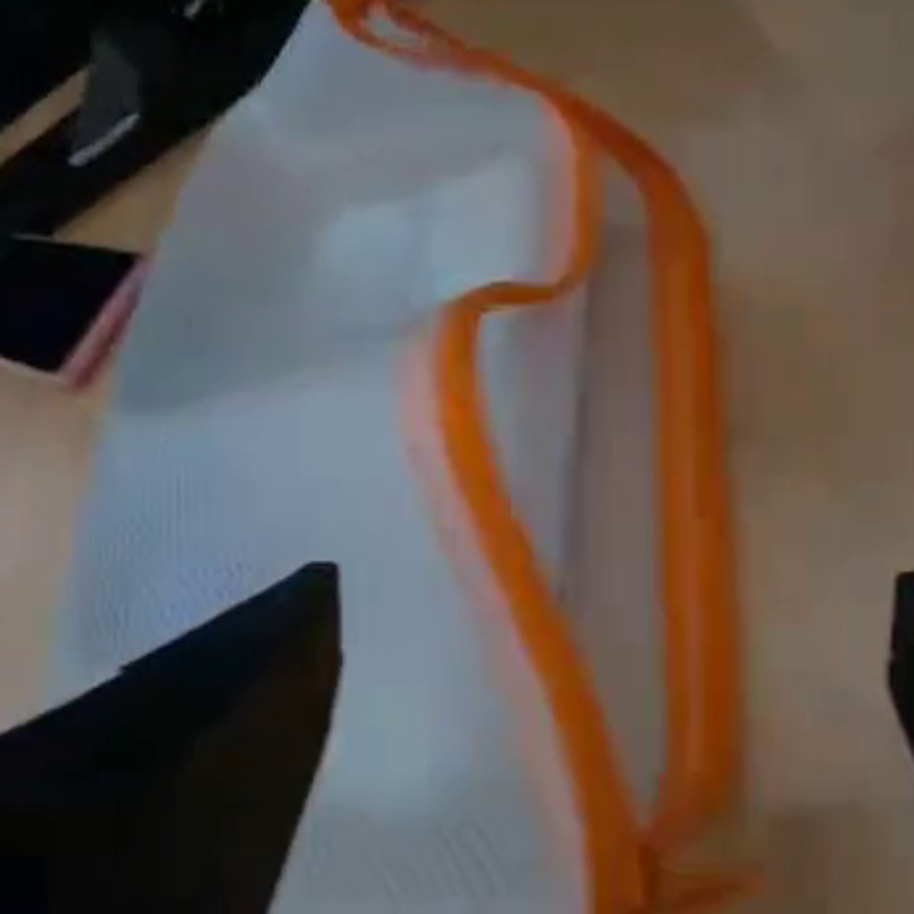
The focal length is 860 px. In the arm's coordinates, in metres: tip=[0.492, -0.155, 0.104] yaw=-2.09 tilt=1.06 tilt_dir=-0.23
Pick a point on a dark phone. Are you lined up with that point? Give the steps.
Dark phone: pixel (46, 288)
Where the gripper would land if lowered straight down: (775, 788)
Offset right in the picture: about -0.326 m
Offset up in the picture: about 0.286 m
Picture right, in the arm's axes = (cos(yaw), sin(yaw)) = (cos(-2.09), sin(-2.09)) = (-0.496, -0.868)
Picture up, in the arm's axes = (-sin(yaw), cos(yaw)) = (0.868, -0.496)
Move = offset right * picture right + offset up * picture up = -0.326 * (-0.496, -0.868) + 0.286 * (0.868, -0.496) = (0.410, 0.141) m
Target = tip + move = (0.492, -0.155) + (0.410, 0.141) = (0.902, -0.014) m
Distance to move = sqrt(0.410^2 + 0.141^2) = 0.434 m
Lined up (within 0.02 m)? 0.434 >= 0.02, so no
